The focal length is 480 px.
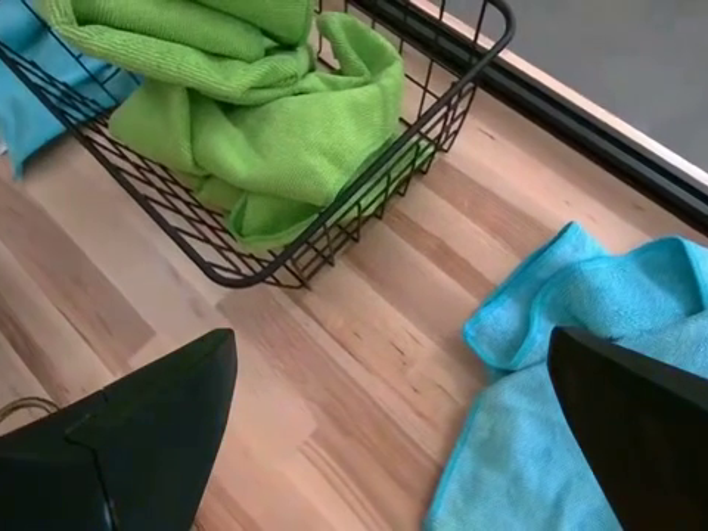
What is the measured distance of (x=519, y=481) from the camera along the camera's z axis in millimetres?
300

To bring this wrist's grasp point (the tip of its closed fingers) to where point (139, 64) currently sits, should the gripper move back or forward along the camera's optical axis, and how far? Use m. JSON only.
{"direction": "forward", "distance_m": 0.146}

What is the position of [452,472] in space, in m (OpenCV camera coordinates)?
(0.063, 0.134, 0.307)

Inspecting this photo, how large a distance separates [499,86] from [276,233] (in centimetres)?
21.6

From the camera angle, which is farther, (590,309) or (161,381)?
(590,309)

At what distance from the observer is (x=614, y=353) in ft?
0.292

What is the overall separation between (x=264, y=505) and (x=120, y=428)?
0.295 metres

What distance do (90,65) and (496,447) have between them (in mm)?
456

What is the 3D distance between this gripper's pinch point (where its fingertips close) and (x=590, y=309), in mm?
234

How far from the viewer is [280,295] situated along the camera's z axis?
36.4 cm

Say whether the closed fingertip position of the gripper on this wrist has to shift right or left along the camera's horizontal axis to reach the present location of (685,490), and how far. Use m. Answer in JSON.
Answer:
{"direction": "right", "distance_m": 0.037}

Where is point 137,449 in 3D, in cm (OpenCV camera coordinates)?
(-3.0, 2.6, 6.6)

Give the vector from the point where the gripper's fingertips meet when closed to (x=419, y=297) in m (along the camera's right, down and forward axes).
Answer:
(0.037, 0.004, 0.242)

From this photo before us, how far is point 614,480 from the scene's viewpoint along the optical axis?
0.084 metres

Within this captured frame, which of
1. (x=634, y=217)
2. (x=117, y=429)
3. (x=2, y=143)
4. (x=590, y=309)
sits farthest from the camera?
(x=2, y=143)

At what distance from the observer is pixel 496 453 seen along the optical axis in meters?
0.304

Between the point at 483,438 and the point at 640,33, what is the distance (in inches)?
61.26

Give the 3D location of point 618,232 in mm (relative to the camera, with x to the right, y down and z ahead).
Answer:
(193, -24, 347)

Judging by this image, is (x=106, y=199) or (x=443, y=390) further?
(x=106, y=199)

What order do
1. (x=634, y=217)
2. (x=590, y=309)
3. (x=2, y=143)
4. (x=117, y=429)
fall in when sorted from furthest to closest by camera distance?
(x=2, y=143) > (x=634, y=217) > (x=590, y=309) > (x=117, y=429)

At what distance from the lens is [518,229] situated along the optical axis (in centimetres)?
35.6

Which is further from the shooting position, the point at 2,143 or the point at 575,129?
the point at 2,143

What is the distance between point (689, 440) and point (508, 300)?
271 mm

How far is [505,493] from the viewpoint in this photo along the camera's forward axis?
0.301 m

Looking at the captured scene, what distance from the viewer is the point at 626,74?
1364 millimetres

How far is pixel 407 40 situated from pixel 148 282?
0.296m

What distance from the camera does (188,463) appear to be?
8.2cm
